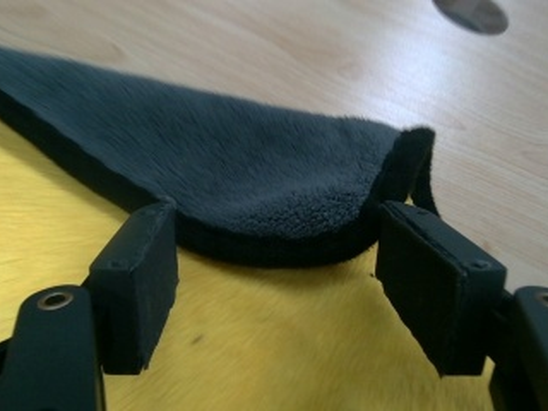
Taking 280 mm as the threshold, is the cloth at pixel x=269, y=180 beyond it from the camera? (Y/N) N
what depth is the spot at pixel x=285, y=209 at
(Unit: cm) 12.3 cm
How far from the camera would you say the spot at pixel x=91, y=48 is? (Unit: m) 0.153 m
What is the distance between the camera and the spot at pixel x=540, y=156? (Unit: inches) 7.2 in
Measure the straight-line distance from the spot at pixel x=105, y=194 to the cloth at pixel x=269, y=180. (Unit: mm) 57 mm
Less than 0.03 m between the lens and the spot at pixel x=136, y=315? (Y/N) N
